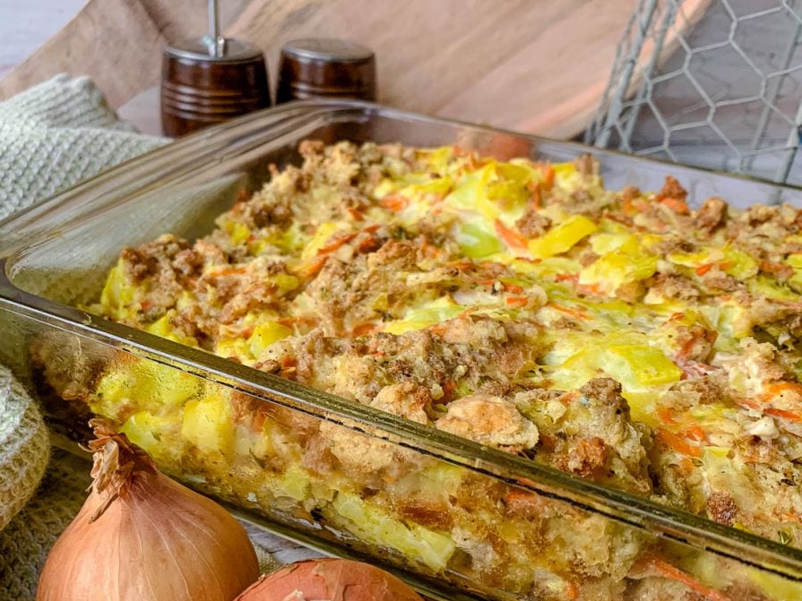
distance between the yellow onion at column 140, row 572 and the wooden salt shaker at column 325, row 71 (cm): 36.5
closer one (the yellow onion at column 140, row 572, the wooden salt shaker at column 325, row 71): yellow onion
